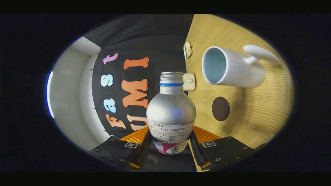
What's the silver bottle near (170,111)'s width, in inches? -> Around 2.4 in.
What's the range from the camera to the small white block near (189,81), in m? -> Around 0.432 m.
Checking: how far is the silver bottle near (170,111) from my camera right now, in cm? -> Around 8.6 cm.
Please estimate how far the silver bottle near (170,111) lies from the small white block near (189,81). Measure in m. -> Around 0.380 m.
